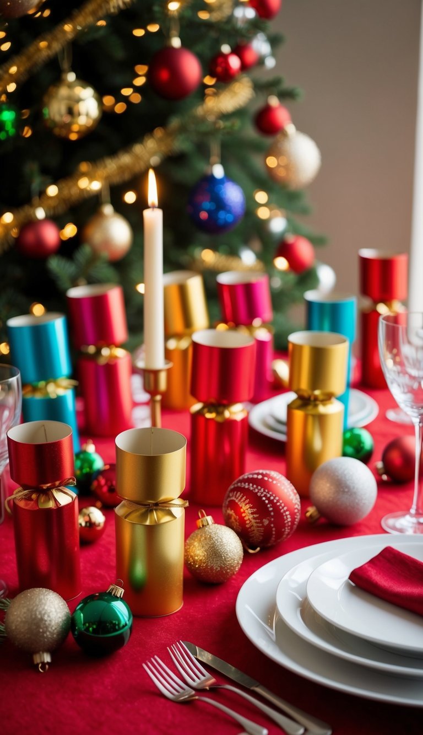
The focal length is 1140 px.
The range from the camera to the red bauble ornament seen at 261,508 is 1.22 m.
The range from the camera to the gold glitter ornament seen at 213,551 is 1.16 m.
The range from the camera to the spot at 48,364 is 1.44 m.
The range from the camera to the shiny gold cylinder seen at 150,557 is 1.11 m.
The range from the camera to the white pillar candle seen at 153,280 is 1.28 m.
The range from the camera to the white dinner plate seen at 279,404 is 1.60 m.
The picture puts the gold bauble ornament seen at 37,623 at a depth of 1.05 m.
